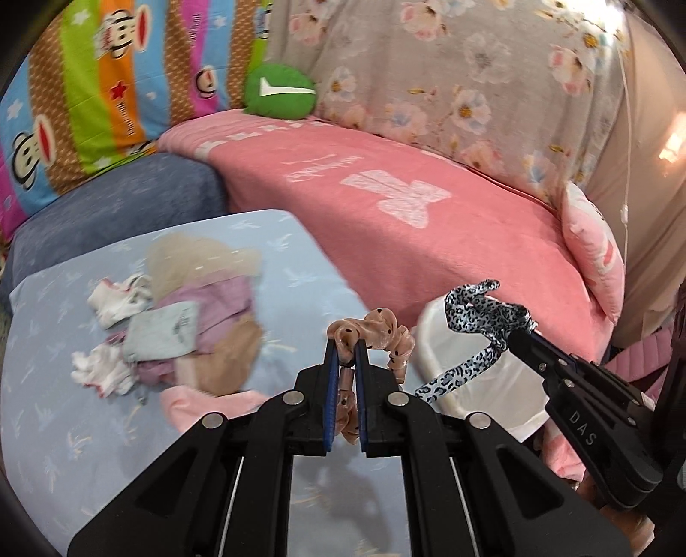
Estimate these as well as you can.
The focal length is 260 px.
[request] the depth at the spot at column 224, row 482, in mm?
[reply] 52 mm
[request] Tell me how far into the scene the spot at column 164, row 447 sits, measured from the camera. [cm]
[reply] 17.4 cm
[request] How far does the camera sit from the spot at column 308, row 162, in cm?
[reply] 62.4 cm
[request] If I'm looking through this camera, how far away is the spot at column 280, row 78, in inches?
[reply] 36.6 in
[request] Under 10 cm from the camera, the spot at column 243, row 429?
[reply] yes
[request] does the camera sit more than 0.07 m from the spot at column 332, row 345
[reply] yes
